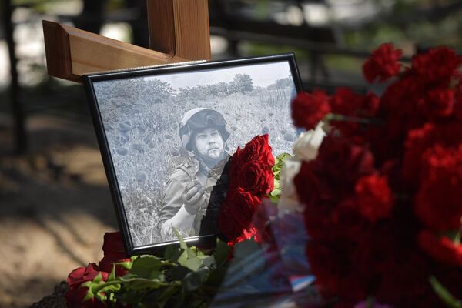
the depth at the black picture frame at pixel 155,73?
164cm
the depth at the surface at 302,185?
121cm
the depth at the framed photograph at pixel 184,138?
162cm
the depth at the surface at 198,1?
176cm
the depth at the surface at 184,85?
165cm
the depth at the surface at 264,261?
129cm
